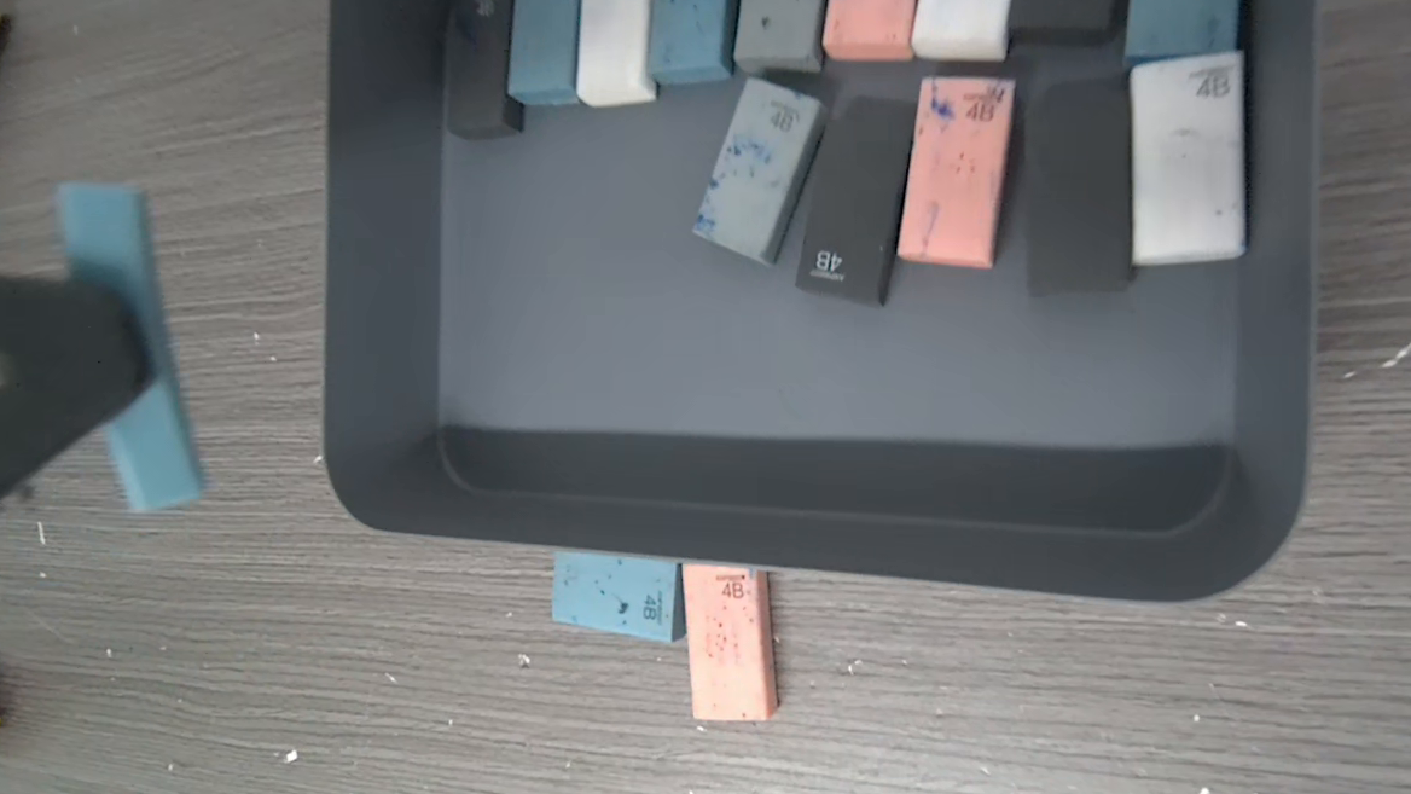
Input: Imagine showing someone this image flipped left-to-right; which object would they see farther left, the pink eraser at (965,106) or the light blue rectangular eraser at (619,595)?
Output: the pink eraser
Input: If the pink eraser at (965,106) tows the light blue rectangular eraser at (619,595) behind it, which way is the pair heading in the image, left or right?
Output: right
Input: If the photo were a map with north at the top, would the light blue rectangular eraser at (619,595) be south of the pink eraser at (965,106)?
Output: yes
